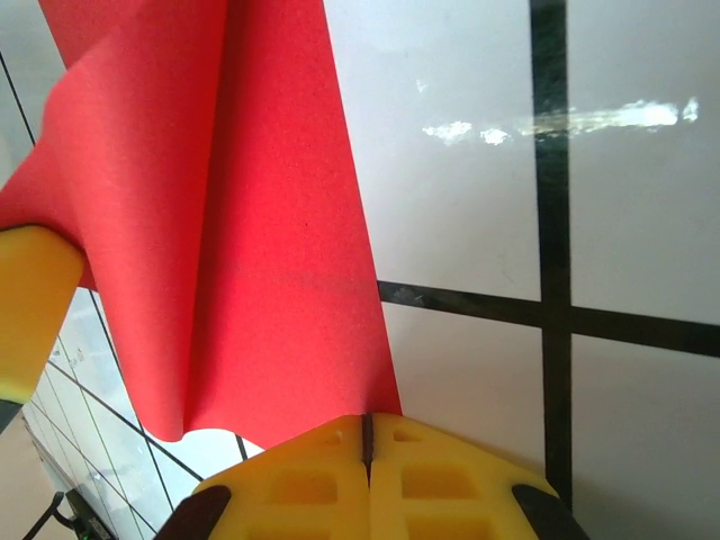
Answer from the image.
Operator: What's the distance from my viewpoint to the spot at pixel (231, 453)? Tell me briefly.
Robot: The distance between the lens and the spot at pixel (231, 453) is 15.3 cm.
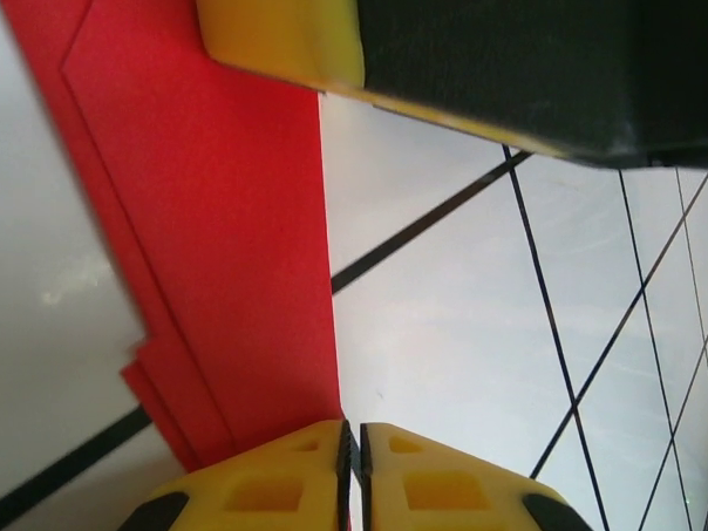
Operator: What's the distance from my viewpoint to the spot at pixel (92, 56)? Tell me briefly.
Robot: The distance between the lens and the spot at pixel (92, 56) is 7.0 cm.
